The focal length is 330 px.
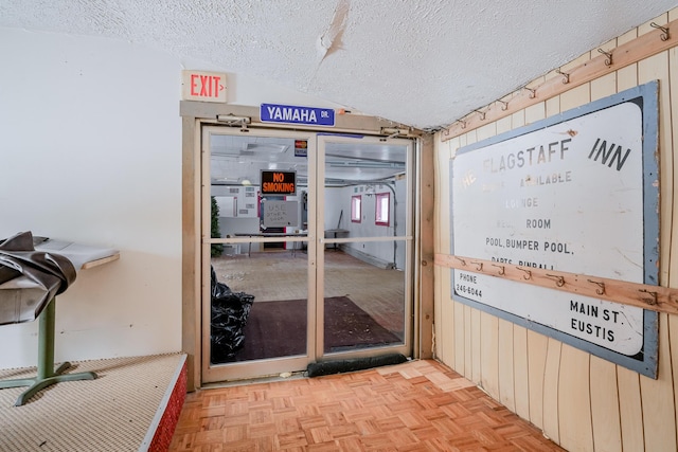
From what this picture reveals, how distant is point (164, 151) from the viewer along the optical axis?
8.39 ft

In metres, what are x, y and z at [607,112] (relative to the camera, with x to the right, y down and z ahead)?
(1.33, -0.56, 1.66)

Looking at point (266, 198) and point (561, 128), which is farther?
point (266, 198)

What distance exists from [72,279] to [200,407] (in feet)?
3.98

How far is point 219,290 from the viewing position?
373cm

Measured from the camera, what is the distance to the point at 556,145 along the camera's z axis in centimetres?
192

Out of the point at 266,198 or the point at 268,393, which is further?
the point at 266,198

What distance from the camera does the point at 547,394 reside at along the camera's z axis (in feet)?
6.63

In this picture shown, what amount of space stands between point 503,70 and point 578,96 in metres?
0.45

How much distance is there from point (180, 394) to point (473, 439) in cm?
193

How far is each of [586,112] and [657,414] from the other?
1468 millimetres

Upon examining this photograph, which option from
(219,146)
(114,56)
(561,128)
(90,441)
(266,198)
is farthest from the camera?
(219,146)

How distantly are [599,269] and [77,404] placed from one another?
2.92 meters

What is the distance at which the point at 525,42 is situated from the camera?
5.82 feet

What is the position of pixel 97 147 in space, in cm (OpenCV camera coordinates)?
(-177, -57, 245)

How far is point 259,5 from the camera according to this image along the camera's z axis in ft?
5.96

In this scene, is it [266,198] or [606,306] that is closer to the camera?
[606,306]

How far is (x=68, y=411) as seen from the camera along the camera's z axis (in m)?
1.83

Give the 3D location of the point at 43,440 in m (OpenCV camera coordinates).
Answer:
(-1.40, 1.02, 1.58)

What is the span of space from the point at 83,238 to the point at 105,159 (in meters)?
0.60

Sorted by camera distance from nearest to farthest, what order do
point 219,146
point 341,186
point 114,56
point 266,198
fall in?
point 114,56 < point 266,198 < point 219,146 < point 341,186

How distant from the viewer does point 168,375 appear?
2.26 meters

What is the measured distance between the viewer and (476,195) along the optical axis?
2549 millimetres
